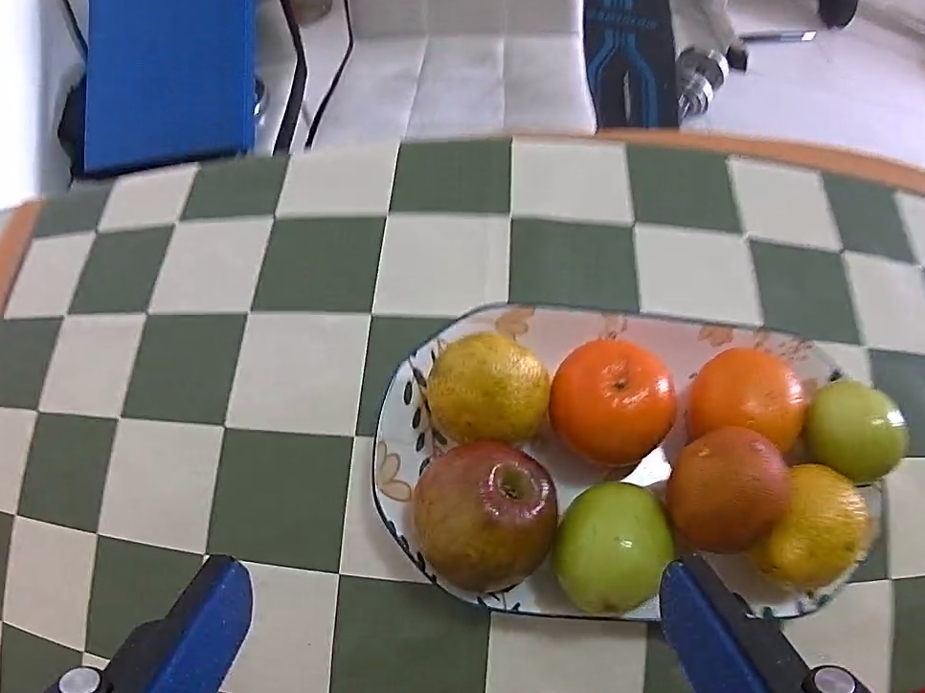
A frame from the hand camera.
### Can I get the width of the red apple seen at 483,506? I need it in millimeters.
61 mm

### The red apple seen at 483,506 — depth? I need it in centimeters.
23.1 cm

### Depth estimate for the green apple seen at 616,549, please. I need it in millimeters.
229 mm

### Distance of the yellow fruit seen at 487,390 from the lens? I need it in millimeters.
256 mm

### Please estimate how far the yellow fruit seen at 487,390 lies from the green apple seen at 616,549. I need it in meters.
0.088 m

